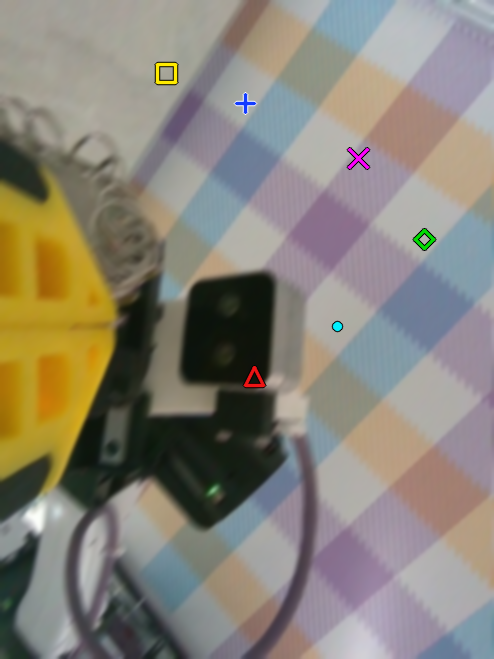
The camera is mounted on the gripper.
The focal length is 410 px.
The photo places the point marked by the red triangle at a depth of 14 cm.
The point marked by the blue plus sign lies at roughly 64 cm from the camera.
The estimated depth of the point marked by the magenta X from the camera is 58 cm.
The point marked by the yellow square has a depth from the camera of 56 cm.
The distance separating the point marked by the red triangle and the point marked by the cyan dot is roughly 47 cm.
